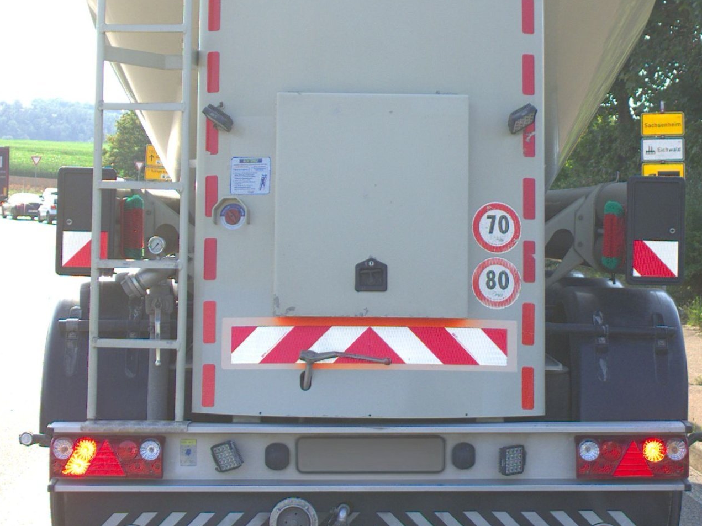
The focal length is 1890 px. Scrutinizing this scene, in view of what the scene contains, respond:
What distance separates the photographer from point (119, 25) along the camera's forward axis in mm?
7977

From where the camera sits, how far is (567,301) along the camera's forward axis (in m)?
8.94

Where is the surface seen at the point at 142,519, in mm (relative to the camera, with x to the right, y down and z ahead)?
(-782, 959, 7137)

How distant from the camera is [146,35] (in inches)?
310

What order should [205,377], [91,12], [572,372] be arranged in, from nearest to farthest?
1. [205,377]
2. [91,12]
3. [572,372]

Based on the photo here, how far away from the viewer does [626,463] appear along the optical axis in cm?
705

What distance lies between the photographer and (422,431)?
359 inches

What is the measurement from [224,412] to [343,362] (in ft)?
1.63

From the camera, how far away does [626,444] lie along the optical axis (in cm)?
707

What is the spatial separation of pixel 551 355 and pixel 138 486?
165cm

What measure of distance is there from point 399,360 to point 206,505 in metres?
0.91

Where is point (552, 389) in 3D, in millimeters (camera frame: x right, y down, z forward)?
(770, 482, 7242)

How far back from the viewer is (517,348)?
7.13 meters

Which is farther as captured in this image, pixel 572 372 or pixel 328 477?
pixel 572 372

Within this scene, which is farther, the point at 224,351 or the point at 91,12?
the point at 91,12

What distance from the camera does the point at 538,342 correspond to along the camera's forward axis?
23.6ft

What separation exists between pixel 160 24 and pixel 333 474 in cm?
203

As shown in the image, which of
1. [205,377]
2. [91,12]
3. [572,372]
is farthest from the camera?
[572,372]

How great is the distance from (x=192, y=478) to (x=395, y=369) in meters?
0.87

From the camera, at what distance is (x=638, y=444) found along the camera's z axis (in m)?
7.18

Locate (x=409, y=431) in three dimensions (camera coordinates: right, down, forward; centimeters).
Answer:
(28, 81, 913)

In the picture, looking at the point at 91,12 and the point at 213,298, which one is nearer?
the point at 213,298

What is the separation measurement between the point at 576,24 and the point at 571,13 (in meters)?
0.18
